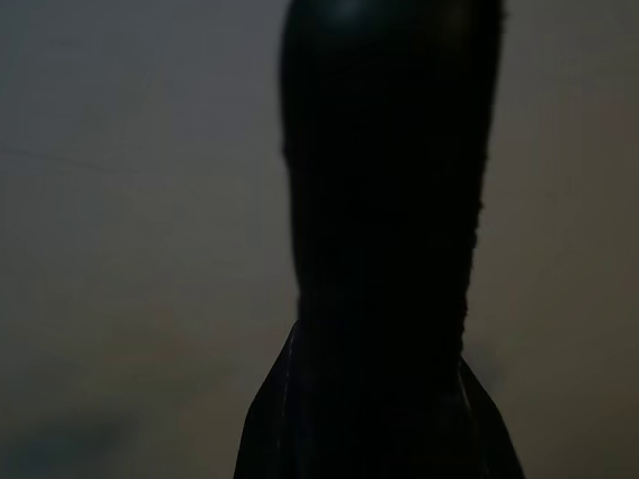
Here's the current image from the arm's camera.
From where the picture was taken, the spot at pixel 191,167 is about 41.1 cm away.
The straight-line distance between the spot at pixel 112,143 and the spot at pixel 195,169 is 7.3 cm.
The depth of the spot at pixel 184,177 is 41.6 cm.
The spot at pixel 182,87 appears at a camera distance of 37.5 cm.
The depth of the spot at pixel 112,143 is 39.6 cm.
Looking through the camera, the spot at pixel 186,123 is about 39.1 cm away.
